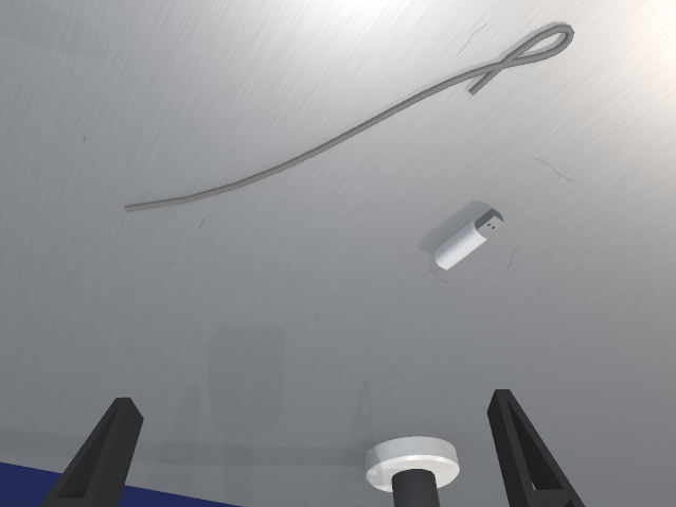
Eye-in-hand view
(1) Guess how far the point at [171, 300] is from the lens. Give it in m. Format: JSON
Solution: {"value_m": 0.29}
(2) What's the difference between how far the point at [219, 299] is and how far the plug located at [467, 239] is from the camera? Give it in m. Format: JSON
Solution: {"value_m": 0.05}
(3) Give me the difference in range between the point at [144, 372] and the point at [514, 147], the first being farther. Give it in m. Format: JSON
Solution: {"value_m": 0.12}
(4) Is the point at [322, 106] less than 0.4 metres out from the lens? Format: JSON
Solution: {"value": true}
(5) How far is the point at [266, 59] from me, looking through this camera? Give it in m. Format: JSON
Solution: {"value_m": 0.19}
